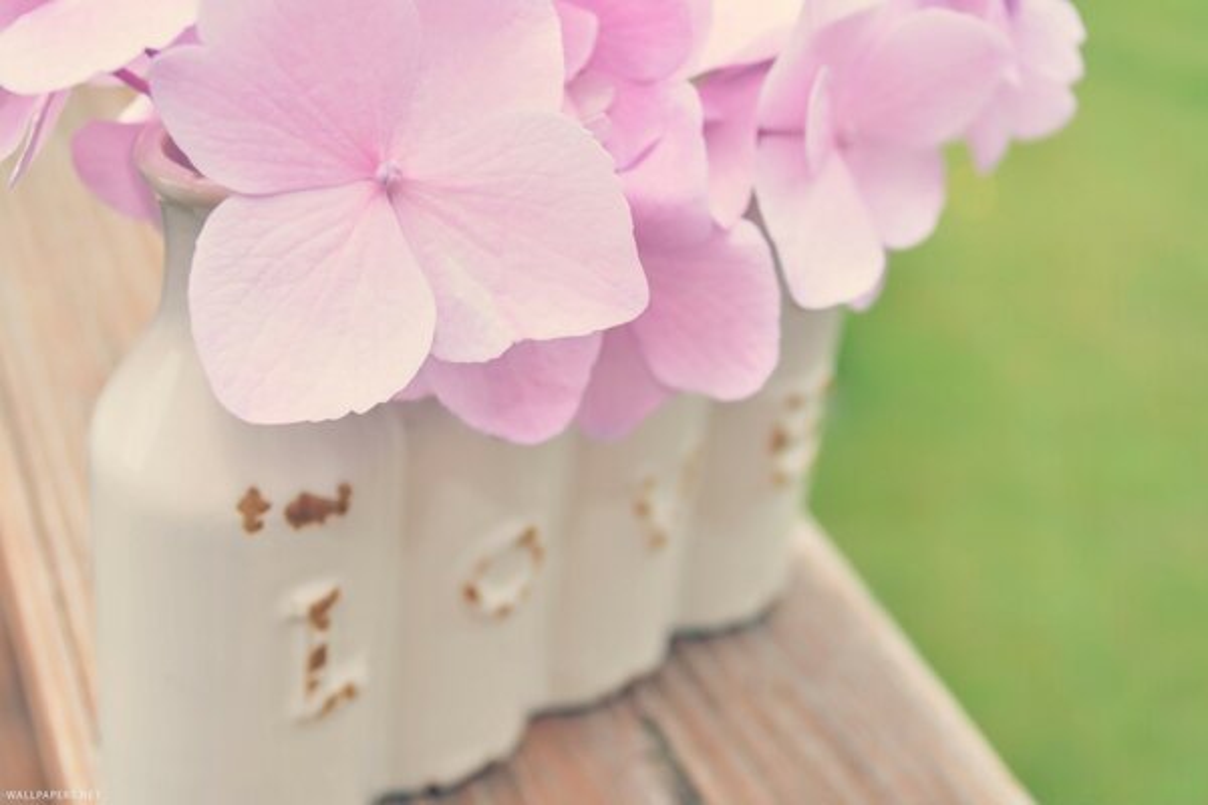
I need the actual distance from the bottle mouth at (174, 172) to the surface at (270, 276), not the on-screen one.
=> 25 mm
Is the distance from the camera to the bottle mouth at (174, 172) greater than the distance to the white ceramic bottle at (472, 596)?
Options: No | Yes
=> No
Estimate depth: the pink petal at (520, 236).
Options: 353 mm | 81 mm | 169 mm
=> 353 mm
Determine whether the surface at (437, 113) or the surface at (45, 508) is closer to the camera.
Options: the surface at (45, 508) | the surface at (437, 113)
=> the surface at (437, 113)
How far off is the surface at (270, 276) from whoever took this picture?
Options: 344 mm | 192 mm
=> 344 mm
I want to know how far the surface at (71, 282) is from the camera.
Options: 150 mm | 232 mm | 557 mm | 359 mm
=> 557 mm
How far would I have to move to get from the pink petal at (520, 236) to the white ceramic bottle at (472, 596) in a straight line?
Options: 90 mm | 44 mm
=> 90 mm
